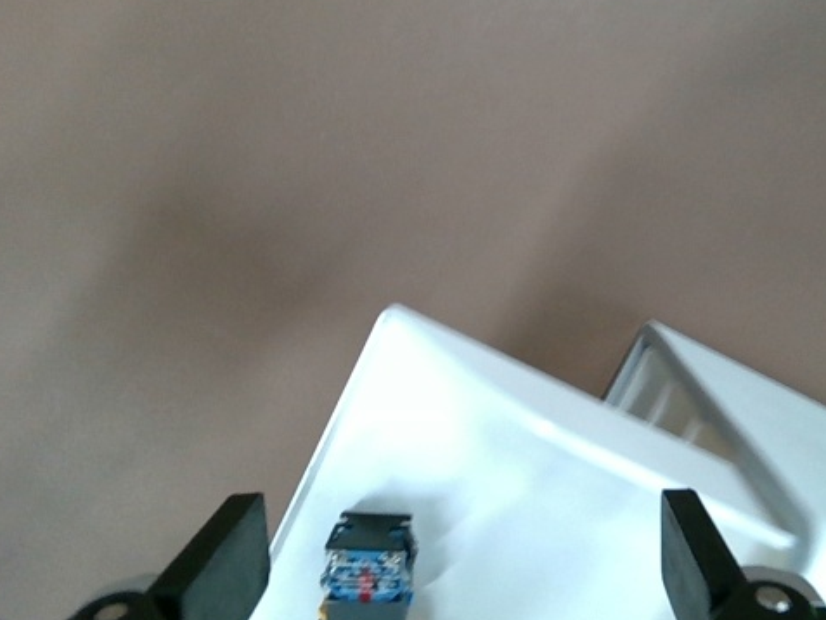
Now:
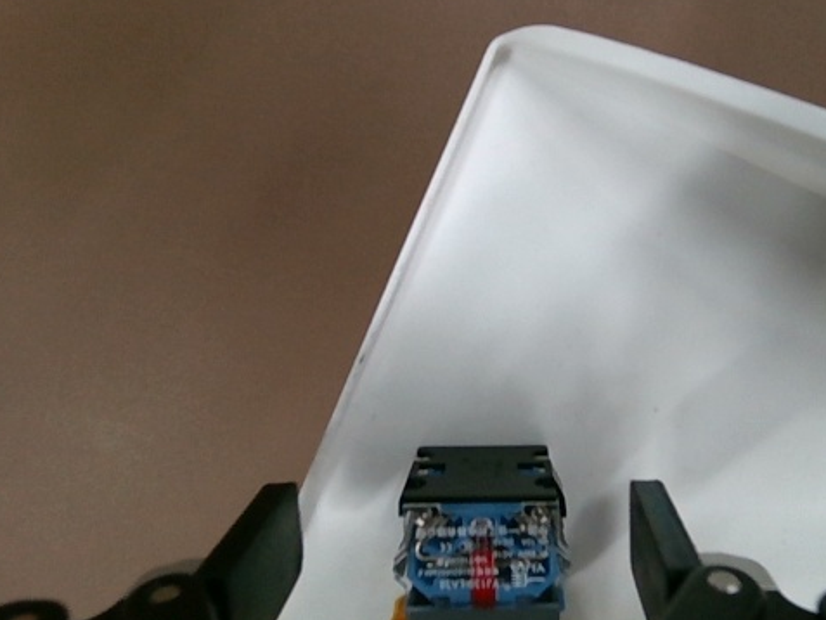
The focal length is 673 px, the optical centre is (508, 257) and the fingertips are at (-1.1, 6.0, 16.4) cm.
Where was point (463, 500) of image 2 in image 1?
[357, 549]
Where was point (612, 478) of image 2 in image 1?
[447, 534]
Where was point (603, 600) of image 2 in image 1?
[444, 599]
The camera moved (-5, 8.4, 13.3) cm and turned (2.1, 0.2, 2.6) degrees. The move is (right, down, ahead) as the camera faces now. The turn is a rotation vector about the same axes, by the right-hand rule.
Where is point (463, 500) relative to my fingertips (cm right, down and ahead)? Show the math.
In image 1: (357, 549)
Lens distortion: small
With the camera's turn undone = (357, 549) rotated by (-2.1, -0.2, -2.6) degrees = (366, 586)
Shift in x = 366 - 463 = -97 px
Pixels from centre = 366 - 508 = -142 px
Depth = (focal length * move right - pixels from centre * move ahead) / shift = (673 * (-5) - (-142) * 13.3) / (-97) = (-3365 - (-1888.6)) / (-97) = -1476.4 / (-97) = 15.2 cm
Right of the camera = (x - centre x) * depth / focal length = (463 - 508) * 15.2 / 673 = -1.0 cm
Down from the camera = (y - centre y) * depth / focal length = (500 - 257) * 15.2 / 673 = 5.5 cm
From the fingertips = (right, down, depth) - fingertips = (-1.0, 5.5, 15.2) - (-1.1, 6.0, 16.4) = (0.1, -0.5, -1.2) cm
Is that point where the fingertips would close? yes
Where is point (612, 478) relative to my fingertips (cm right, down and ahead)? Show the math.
In image 1: (447, 534)
Lens distortion: small
With the camera's turn undone = (447, 534) rotated by (-2.1, -0.2, -2.6) degrees = (457, 566)
Shift in x = 457 - 612 = -155 px
Pixels from centre = 457 - 508 = -51 px
Depth = (focal length * move right - pixels from centre * move ahead) / shift = (673 * (-5) - (-51) * 13.3) / (-155) = (-3365 - (-678.3)) / (-155) = -2686.7 / (-155) = 17.3 cm
Right of the camera = (x - centre x) * depth / focal length = (612 - 508) * 17.3 / 673 = 2.7 cm
Down from the camera = (y - centre y) * depth / focal length = (478 - 257) * 17.3 / 673 = 5.7 cm
From the fingertips = (right, down, depth) - fingertips = (2.7, 5.7, 17.3) - (-1.1, 6.0, 16.4) = (3.8, -0.3, 0.9) cm
Is that point where the fingertips would close? maybe
